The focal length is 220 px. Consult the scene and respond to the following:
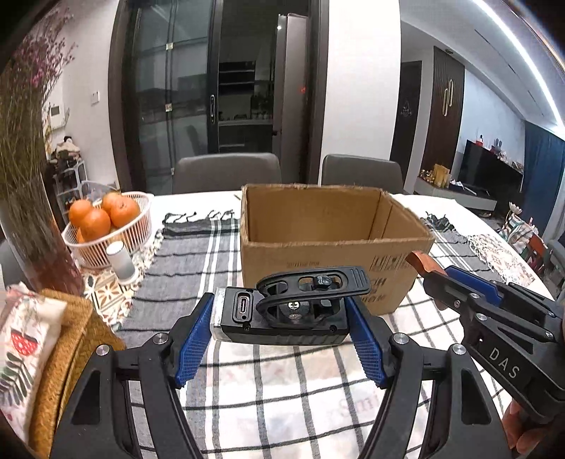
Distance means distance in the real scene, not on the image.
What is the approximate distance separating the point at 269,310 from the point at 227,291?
2.7 centimetres

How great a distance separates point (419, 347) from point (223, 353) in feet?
0.808

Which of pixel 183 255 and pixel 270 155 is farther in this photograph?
pixel 270 155

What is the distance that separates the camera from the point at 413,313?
0.301 metres

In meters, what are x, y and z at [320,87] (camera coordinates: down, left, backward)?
(-1.011, -0.265, -1.167)

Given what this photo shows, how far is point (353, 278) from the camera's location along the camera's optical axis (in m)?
0.090

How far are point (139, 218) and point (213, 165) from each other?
0.358 meters

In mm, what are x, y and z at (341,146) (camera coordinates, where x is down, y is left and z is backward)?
(-674, -441, -1423)

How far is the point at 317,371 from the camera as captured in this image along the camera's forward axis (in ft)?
0.761

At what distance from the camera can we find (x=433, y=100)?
1.786m

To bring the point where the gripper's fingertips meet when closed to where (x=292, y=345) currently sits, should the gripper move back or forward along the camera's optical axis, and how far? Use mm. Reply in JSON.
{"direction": "back", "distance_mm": 24}

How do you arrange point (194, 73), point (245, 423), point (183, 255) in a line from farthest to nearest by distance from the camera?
point (194, 73), point (183, 255), point (245, 423)

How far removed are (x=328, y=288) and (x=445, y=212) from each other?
854 millimetres

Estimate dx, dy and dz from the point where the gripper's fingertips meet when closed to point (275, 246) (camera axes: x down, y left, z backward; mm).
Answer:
(-29, 4, -66)

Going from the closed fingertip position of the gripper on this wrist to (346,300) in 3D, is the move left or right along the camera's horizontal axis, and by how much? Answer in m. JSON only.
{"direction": "right", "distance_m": 0.036}

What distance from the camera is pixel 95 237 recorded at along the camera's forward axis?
0.306 metres

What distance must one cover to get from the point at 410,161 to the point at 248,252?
3247mm

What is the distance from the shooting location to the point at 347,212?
0.351 meters

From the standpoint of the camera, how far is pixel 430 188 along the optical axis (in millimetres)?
2175

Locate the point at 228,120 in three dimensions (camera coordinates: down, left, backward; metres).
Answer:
(-1.819, 0.786, -2.896)

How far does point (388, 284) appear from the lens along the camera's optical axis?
25.1 cm

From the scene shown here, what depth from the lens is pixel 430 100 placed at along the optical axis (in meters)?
1.841

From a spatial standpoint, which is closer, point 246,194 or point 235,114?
point 246,194

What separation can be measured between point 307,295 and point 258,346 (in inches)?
8.46

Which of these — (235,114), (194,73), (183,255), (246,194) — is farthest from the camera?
(235,114)

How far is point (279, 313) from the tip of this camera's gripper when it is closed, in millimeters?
33
